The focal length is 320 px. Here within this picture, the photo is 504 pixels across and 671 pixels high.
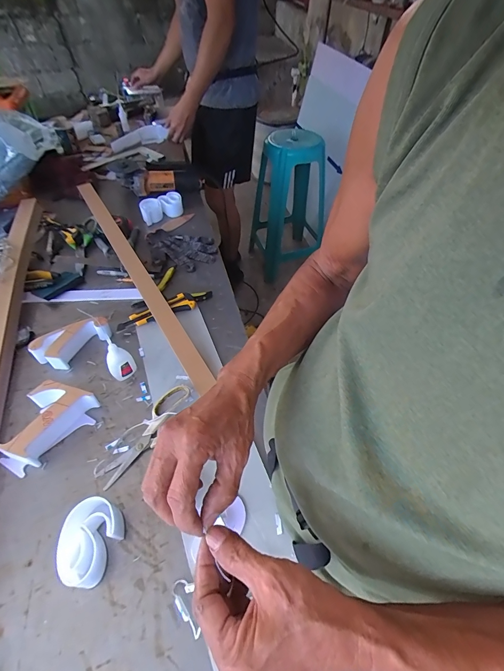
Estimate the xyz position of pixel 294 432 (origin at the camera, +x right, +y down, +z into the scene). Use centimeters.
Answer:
(4.3, 9.8, 32.7)

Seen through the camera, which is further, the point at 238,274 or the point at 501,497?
the point at 238,274

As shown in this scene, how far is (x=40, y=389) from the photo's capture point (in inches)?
20.88

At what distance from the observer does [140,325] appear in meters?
0.664

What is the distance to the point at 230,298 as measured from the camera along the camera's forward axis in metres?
0.738

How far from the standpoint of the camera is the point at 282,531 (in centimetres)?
43.9

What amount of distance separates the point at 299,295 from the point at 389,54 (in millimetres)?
229

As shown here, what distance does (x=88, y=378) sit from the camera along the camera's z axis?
595 mm

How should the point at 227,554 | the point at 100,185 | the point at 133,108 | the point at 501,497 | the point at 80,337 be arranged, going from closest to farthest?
1. the point at 501,497
2. the point at 227,554
3. the point at 80,337
4. the point at 100,185
5. the point at 133,108

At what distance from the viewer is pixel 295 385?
36.3 cm

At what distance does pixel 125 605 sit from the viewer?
1.286ft

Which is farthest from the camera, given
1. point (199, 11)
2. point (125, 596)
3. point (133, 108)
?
point (133, 108)

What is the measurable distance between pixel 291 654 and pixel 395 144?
0.344 metres

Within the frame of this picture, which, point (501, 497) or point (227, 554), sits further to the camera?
point (227, 554)

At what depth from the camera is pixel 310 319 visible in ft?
1.304

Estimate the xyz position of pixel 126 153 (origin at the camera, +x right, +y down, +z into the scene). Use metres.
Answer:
(-0.455, -0.657, 1.164)

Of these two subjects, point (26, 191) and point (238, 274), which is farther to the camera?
point (238, 274)

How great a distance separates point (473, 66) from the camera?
179 mm

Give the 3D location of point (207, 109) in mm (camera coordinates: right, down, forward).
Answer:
(-172, -883, 1254)

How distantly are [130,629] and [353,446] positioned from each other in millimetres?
359

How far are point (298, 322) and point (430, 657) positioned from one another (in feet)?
0.953

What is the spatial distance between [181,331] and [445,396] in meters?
0.523

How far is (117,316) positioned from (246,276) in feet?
4.309
